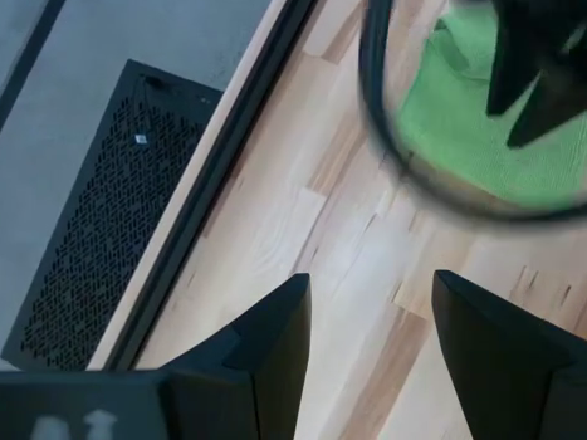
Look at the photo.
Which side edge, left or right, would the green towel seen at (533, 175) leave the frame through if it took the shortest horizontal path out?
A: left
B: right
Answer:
B: right
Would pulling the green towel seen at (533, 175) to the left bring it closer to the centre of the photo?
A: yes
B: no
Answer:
A: yes
